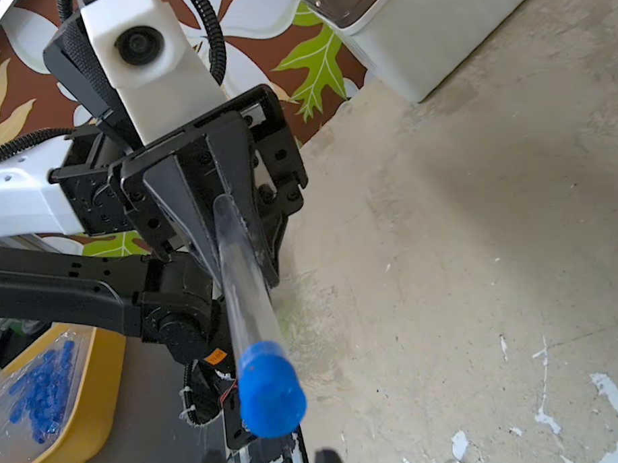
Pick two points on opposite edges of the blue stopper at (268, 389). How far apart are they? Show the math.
Actual size ≈ 1.5 cm
Endpoints: (240, 392), (299, 387)
Apparent size = √((299 - 240)² + (392 - 387)²) = 59 px
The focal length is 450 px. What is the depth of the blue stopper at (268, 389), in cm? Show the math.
Depth = focal length · actual size / apparent size = 450 · 1.5 / 59 = 11.4 cm
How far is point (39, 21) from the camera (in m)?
0.572
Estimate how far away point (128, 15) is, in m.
0.178
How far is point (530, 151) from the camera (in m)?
0.397
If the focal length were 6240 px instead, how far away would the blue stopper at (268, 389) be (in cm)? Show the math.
Depth = focal length · actual size / apparent size = 6240 · 1.5 / 59 = 158.6 cm
